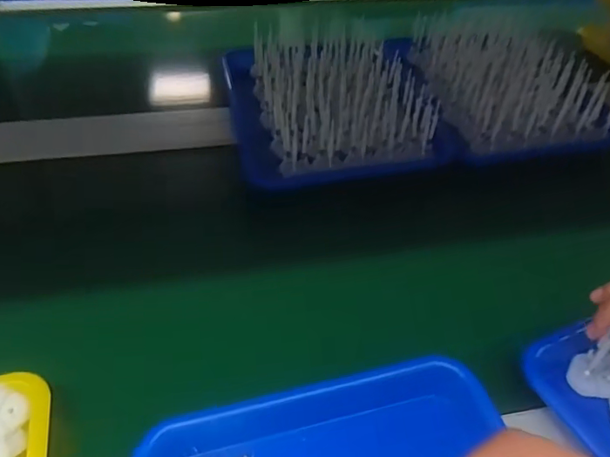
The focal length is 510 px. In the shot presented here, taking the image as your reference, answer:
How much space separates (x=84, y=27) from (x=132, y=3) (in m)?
0.11

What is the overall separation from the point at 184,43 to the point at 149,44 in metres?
0.08

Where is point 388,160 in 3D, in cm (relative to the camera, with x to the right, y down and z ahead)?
(9.7, -7.9, 59.3)

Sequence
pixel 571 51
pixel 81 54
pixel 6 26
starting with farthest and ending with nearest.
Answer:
pixel 81 54 → pixel 6 26 → pixel 571 51

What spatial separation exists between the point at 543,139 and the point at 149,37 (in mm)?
914

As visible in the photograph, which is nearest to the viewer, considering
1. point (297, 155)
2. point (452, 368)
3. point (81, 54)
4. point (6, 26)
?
point (452, 368)

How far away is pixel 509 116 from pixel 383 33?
68.5 cm

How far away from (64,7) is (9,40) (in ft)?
0.41

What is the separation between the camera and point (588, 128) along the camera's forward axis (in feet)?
2.08

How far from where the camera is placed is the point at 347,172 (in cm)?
59.4

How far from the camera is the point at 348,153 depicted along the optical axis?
591 millimetres

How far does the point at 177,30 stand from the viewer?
3.815ft

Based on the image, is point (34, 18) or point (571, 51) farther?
point (34, 18)

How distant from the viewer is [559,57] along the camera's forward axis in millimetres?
686

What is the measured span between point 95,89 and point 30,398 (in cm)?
97.7

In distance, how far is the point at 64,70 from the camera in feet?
3.63

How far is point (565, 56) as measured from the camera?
2.233ft

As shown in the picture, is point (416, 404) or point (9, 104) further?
point (9, 104)

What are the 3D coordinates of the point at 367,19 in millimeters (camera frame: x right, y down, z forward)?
(151, -505, 1226)

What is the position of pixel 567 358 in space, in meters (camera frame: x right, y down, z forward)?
(0.210, 0.104, 0.405)

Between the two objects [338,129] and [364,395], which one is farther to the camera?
[338,129]

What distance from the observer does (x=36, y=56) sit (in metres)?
1.05

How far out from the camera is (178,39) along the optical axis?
47.19 inches
